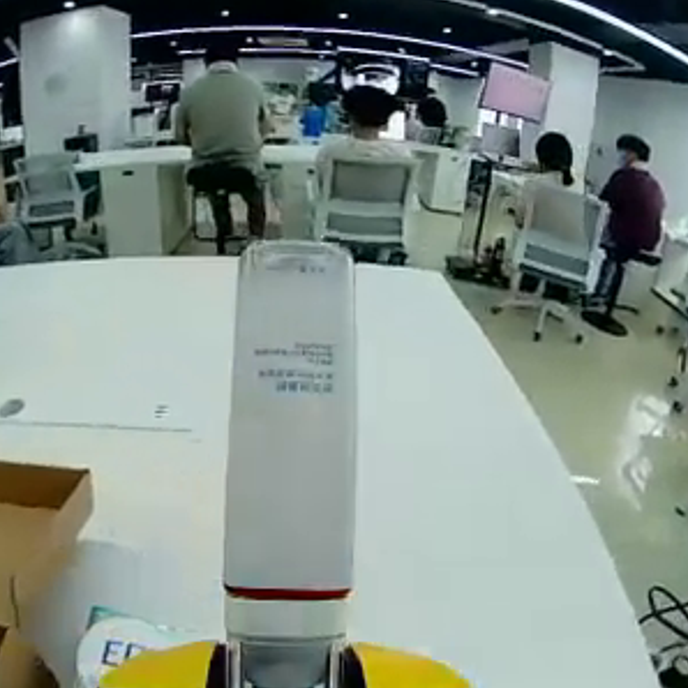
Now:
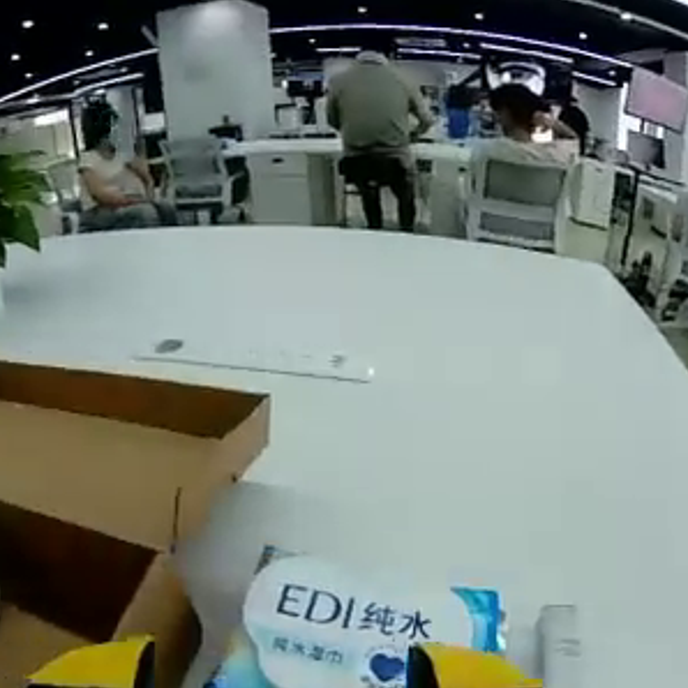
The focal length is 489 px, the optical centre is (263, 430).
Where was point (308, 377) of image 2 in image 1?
[135, 430]
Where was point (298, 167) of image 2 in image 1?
[148, 178]
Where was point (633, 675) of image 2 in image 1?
hidden
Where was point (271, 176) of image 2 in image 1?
[122, 188]
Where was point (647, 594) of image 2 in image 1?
[452, 609]
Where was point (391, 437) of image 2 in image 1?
[208, 485]
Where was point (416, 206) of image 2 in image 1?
[267, 208]
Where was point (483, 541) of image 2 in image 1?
hidden
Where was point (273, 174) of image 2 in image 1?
[124, 186]
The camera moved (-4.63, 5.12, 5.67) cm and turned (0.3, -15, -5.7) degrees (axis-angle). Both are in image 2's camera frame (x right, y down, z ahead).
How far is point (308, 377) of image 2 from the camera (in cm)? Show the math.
Same point in image 1: (135, 430)
Lens distortion: small
Corrected for the turn = (135, 430) rotated by (-0.3, 15, 5.7) degrees = (266, 426)
Shift in y = 426 - 377 = 49 px
Pixels from centre = 426 - 430 = -4 px
Depth = (focal length · move down - pixels from centre · move ahead) / shift = (489 · 5.12 - (-4) · 5.67) / 49 = (2503.68 - (-22.68)) / 49 = 2526.36 / 49 = 51.6 cm
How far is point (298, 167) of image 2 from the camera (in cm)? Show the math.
Same point in image 1: (148, 178)
Lens distortion: too large to triangulate
Depth by eye ≈ 286.0 cm
